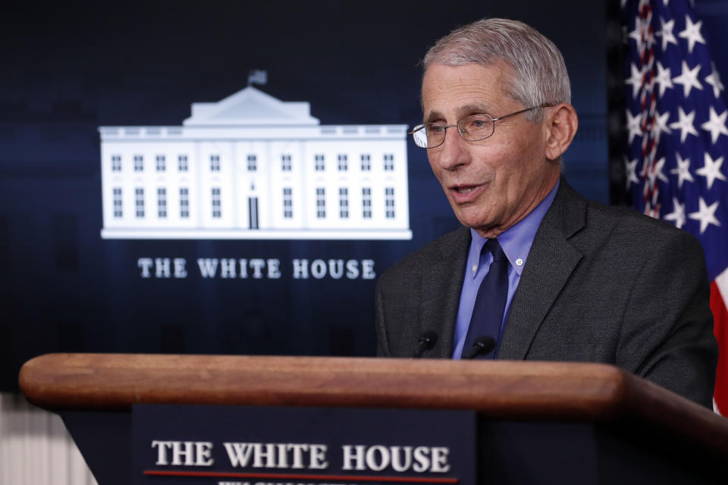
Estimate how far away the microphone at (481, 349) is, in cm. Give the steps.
Opposite edges: (462, 358), (495, 340)
True size parallel to the image plane ≈ 4.2 cm
Apparent size = √((495 - 462)² + (358 - 340)²) = 38 px
Focal length ≈ 2690 px
Depth = focal length · true size / apparent size = 2690 · 4.2 / 38 = 297.3 cm
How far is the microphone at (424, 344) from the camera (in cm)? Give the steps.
Opposite edges: (430, 330), (420, 357)
True size parallel to the image plane ≈ 3.4 cm
Apparent size = √((430 - 420)² + (357 - 330)²) = 29 px
Depth = focal length · true size / apparent size = 2690 · 3.4 / 29 = 315.4 cm
